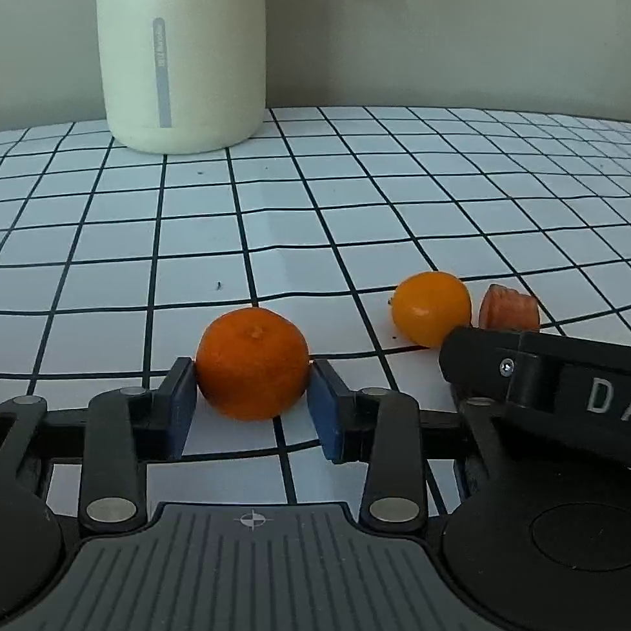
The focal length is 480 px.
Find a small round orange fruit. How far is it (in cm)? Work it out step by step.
Position in the image: (251, 355)
Opposite edges: (252, 307), (252, 420)
Size in the image = 420 − 307 = 113 px
Actual size ≈ 3.5 cm
Distance from the camera = focal length × actual size / size in the image = 480 × 3.5 / 113 = 14.9 cm
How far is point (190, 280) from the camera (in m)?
0.230
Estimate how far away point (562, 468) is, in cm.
6.4
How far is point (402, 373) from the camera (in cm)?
18.0
